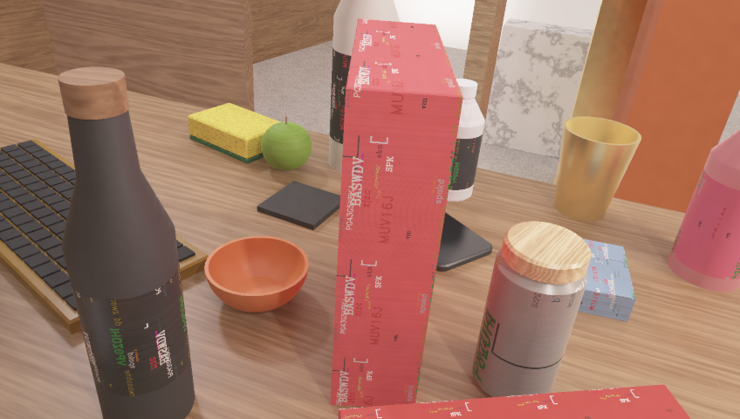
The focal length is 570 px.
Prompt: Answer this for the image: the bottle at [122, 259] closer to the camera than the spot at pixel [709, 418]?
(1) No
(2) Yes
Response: 2

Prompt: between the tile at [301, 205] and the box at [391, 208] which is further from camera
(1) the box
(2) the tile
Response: 2

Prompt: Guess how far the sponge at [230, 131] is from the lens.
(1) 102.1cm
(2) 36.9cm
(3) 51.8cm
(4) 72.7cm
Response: 4

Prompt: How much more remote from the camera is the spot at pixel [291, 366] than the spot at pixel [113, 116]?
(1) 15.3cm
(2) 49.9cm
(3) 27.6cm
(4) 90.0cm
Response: 1

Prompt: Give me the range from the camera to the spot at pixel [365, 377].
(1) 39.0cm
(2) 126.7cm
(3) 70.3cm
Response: 1

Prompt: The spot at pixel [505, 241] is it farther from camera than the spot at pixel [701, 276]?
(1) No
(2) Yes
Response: 1

